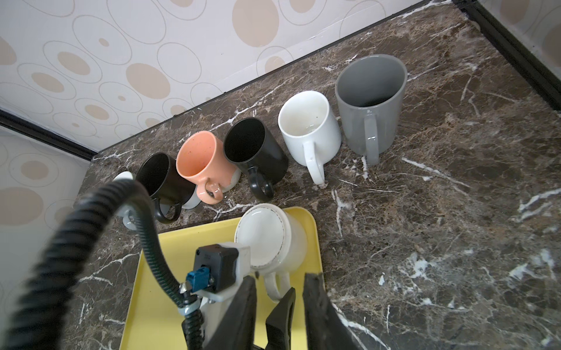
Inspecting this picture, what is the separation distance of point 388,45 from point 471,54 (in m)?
0.133

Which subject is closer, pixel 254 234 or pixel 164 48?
pixel 254 234

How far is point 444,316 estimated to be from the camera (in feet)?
0.714

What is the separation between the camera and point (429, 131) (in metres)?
0.298

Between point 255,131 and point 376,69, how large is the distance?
0.200 m

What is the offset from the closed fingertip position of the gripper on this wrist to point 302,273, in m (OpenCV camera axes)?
(0.034, 0.087, 0.193)

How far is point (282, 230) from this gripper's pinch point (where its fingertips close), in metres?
0.147

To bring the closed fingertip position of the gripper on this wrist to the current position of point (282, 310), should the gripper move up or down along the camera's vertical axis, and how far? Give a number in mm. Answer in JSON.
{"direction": "down", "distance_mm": 88}

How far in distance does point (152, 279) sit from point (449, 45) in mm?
687

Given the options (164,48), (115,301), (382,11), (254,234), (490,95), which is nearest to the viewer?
(254,234)

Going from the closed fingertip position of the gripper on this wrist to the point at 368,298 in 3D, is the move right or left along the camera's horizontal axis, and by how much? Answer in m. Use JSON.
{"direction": "right", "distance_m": 0.114}

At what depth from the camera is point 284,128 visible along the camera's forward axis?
1.035 feet

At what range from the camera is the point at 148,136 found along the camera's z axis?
61.8 cm

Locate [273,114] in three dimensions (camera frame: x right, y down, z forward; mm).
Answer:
(-14, -124, 442)

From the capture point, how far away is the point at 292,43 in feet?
1.601

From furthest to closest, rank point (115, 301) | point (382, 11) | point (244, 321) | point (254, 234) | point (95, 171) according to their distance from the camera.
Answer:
point (95, 171)
point (382, 11)
point (115, 301)
point (254, 234)
point (244, 321)

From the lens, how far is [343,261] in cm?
27.6

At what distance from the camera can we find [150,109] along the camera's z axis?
24.33 inches

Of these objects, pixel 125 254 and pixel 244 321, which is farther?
pixel 125 254

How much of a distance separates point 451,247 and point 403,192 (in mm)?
79

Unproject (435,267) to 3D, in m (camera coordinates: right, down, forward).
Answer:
(0.188, 0.107, 0.236)

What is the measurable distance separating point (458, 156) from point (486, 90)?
11.2cm

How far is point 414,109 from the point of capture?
321mm

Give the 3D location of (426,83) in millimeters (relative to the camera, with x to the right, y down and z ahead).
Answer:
(247, -142, 330)

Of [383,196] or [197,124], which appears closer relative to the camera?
[383,196]

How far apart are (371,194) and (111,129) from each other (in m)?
0.827

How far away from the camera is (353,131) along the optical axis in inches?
10.90
